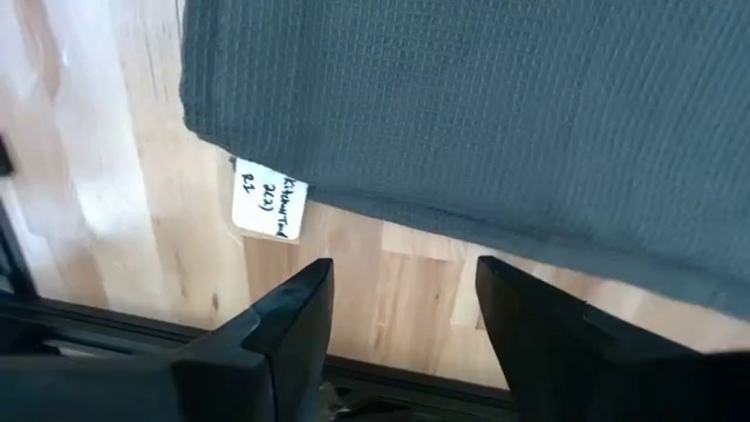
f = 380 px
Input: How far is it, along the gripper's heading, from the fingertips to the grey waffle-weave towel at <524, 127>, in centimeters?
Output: approx. 5.6 centimeters
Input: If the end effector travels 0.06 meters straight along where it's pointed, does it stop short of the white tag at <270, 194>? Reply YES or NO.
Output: YES
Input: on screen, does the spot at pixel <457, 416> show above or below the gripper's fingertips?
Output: below
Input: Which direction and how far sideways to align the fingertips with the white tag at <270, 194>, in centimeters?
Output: left by 6.3 centimeters
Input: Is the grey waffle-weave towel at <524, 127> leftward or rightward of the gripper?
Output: right
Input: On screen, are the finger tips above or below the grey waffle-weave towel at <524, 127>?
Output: below
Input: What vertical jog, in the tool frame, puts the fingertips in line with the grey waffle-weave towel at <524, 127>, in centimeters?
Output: up by 3.4 centimeters
